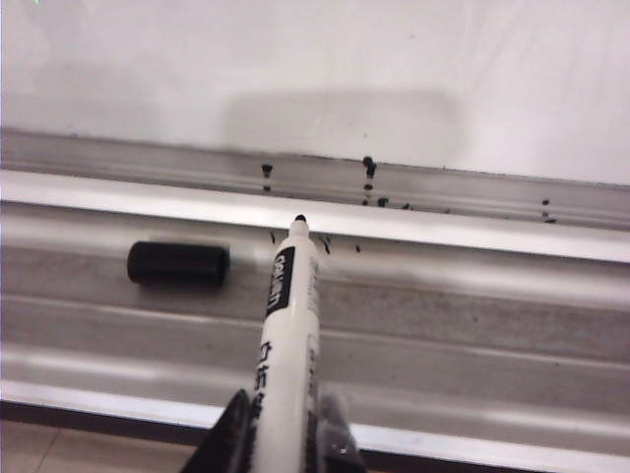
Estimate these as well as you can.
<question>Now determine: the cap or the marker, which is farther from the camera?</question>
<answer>the cap</answer>
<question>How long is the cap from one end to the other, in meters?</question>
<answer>0.035 m</answer>
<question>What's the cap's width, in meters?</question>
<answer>0.014 m</answer>
